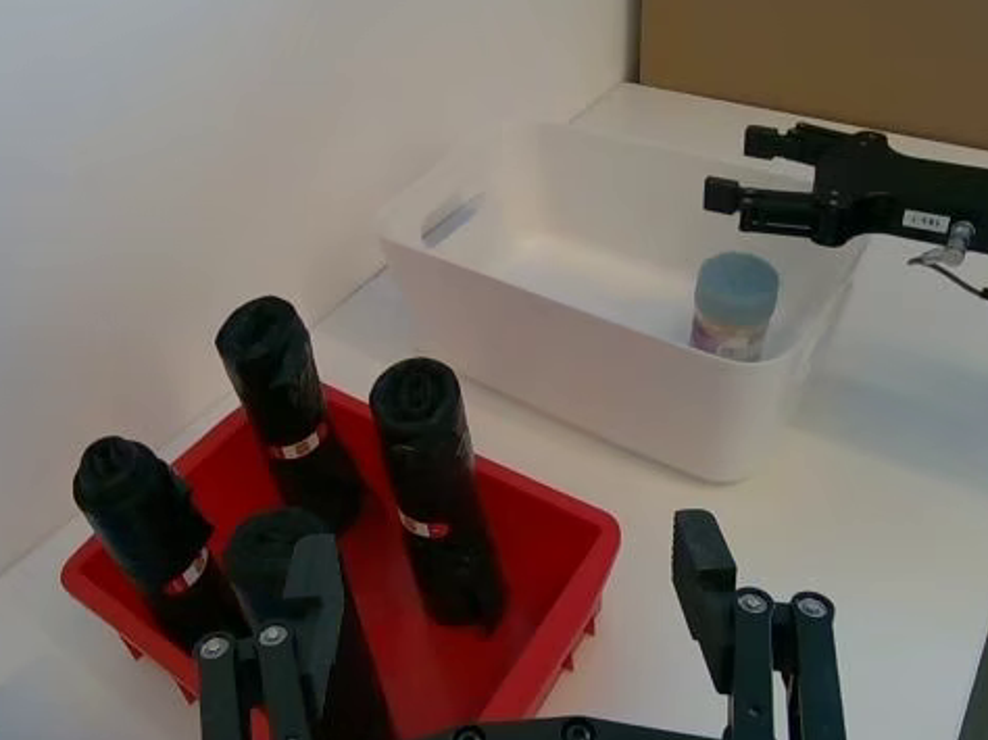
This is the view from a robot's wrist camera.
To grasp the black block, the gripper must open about 39 millimetres.
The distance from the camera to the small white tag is 408 millimetres.
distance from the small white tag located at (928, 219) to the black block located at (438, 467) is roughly 272 millimetres
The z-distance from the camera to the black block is 368 millimetres.
